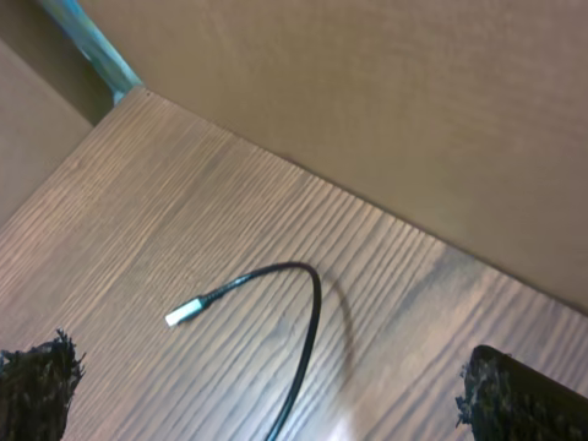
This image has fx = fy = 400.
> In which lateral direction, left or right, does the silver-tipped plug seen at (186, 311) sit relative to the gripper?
Aligning the TCP with the silver-tipped plug seen at (186, 311) requires a shift to the left.
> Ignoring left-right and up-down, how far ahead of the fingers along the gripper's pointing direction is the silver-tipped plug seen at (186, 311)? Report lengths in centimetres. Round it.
The forward offset of the silver-tipped plug seen at (186, 311) from the gripper's fingertips along the gripper's axis is 17 centimetres.
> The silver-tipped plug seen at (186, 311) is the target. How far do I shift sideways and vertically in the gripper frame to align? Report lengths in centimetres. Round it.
In the end effector's frame, pointing the fingers straight at the silver-tipped plug seen at (186, 311) calls for a shift of 7 centimetres to the left and 12 centimetres down.
